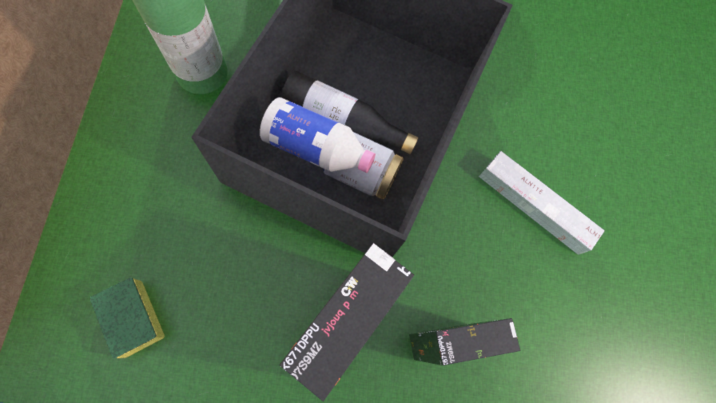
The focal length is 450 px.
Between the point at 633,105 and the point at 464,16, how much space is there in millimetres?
376

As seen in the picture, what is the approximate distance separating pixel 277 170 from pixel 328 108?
13.2 cm

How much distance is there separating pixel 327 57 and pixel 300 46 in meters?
0.058

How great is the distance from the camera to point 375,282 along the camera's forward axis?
47.6cm

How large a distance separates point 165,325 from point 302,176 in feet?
1.003

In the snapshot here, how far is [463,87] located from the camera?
817 mm

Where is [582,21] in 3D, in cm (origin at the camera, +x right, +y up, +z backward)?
(44.0, 35.4, -88.5)

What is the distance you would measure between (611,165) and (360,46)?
495 millimetres

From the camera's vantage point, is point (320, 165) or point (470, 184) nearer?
point (320, 165)

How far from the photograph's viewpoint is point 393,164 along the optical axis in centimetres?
68.0

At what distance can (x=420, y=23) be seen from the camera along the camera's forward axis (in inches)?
30.76

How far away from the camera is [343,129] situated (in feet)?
2.031

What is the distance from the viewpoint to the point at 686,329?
71.6 centimetres

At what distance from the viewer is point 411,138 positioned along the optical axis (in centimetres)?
72.9

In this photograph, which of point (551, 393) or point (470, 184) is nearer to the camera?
point (551, 393)

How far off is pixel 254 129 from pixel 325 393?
1.510 ft

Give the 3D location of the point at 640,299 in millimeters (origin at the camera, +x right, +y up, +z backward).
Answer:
(454, -157, -725)

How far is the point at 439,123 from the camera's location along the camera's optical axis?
0.791 metres

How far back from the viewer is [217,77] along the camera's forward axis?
762 mm

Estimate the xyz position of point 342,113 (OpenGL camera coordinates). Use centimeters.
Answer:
(-2.5, 14.0, -72.1)
